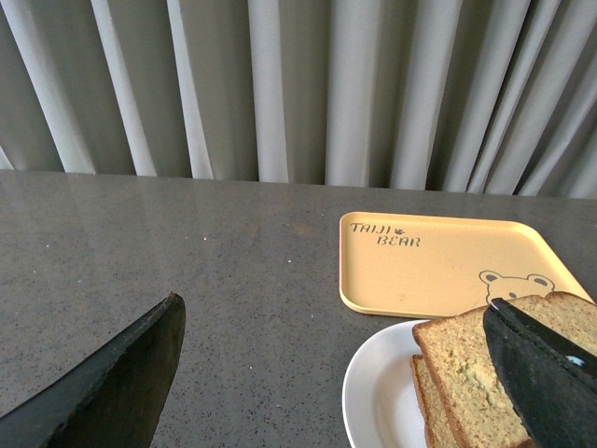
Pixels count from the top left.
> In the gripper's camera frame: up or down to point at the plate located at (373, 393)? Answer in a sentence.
Aiming the end effector at the plate located at (373, 393) requires, in the camera image, a move down.
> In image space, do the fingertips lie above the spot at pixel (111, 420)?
Yes.
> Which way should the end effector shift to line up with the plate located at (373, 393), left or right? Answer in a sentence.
With respect to the fingers, the plate located at (373, 393) is located on the right.
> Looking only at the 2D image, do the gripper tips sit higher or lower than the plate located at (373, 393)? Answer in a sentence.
The gripper tips are higher in the 2D image.
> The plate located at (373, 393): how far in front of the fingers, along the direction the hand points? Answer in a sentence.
To be level with the plate located at (373, 393), the gripper must still advance 13.9 centimeters.
